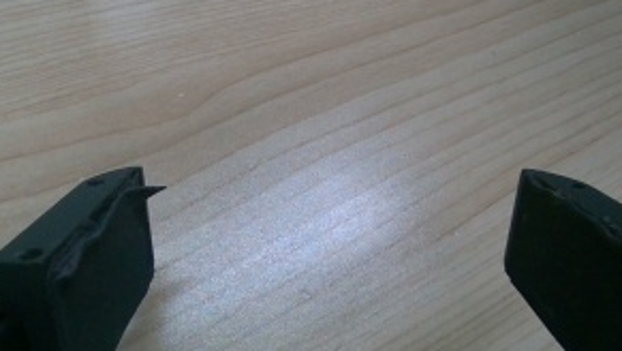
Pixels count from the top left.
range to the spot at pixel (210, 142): 14 centimetres
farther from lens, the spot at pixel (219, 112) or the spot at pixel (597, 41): the spot at pixel (597, 41)
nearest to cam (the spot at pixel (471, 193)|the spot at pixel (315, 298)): the spot at pixel (315, 298)
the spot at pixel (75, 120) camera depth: 13 centimetres
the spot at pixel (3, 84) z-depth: 13 centimetres
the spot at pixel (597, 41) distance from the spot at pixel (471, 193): 11 centimetres
